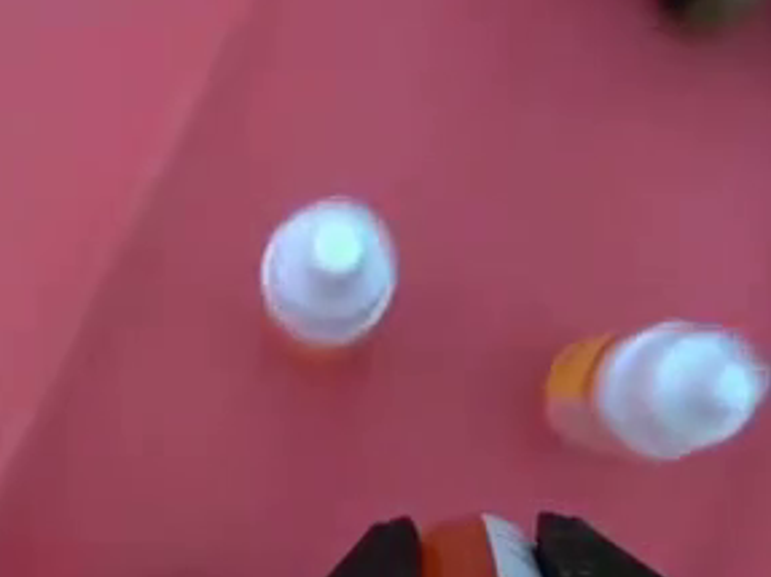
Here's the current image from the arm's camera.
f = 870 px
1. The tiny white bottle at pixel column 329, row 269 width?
21mm
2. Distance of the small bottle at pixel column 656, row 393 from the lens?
118mm
